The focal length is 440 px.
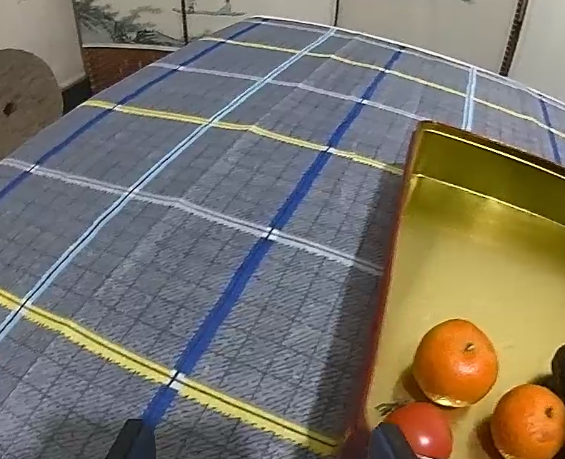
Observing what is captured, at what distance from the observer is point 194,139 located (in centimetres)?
34.5

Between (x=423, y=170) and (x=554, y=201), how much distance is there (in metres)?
0.106

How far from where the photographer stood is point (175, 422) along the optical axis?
17.1cm

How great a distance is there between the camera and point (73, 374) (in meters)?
0.184

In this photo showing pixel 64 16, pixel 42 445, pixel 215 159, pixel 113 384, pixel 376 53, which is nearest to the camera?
pixel 42 445

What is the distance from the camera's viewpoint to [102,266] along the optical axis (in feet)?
0.778

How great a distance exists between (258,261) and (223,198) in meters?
0.062

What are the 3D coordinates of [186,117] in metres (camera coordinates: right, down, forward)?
(-0.082, -0.101, 0.372)

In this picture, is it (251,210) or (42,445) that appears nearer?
(42,445)

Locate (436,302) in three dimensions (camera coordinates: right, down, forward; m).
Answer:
(0.086, 0.038, 0.231)

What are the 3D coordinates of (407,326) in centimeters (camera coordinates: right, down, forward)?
(6.5, 4.9, 21.7)

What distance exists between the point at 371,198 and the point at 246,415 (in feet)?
0.576

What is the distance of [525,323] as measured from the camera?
0.735 ft

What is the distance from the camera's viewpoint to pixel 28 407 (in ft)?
0.551

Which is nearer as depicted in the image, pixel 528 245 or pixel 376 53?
pixel 528 245

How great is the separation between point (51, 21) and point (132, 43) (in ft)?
1.167

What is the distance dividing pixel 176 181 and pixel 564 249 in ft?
0.937

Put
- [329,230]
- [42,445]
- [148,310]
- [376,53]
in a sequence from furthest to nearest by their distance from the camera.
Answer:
[376,53], [329,230], [148,310], [42,445]

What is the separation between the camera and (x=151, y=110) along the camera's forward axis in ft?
1.261

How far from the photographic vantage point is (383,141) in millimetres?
360

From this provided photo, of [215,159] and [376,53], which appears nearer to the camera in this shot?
[215,159]

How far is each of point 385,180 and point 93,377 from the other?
23.5 centimetres

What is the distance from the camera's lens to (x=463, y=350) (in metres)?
0.170
